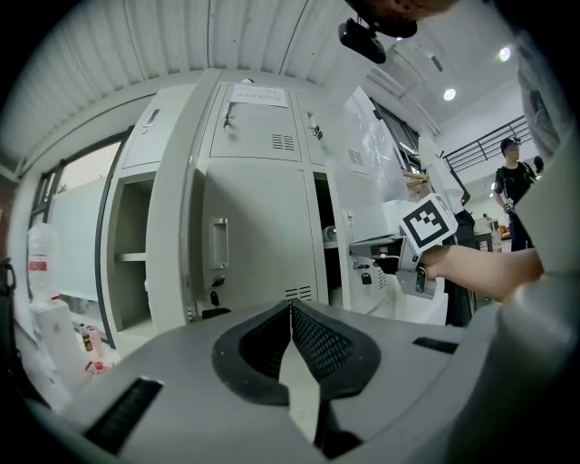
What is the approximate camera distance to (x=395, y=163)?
697 mm

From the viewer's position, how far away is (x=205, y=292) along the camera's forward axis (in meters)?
0.247

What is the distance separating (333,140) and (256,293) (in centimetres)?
56.9

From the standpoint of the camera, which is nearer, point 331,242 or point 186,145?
point 186,145

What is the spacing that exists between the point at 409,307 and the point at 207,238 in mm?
664

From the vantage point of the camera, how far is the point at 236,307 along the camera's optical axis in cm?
26.2

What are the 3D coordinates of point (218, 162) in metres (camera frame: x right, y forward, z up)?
(-0.183, 0.309, 0.183)

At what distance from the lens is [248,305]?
0.272 meters

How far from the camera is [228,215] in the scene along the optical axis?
0.294 meters

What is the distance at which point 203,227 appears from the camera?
0.881 feet

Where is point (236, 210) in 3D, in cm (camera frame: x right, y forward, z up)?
(-12.3, 30.1, 5.1)

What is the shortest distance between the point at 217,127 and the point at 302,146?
27.1cm

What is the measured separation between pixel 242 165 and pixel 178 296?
322mm

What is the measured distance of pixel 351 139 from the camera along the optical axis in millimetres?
491

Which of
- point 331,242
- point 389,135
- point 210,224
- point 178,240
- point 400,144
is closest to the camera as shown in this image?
point 178,240

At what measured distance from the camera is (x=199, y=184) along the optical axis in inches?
11.21

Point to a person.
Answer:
[510,178]

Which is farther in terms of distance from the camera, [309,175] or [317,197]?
[317,197]
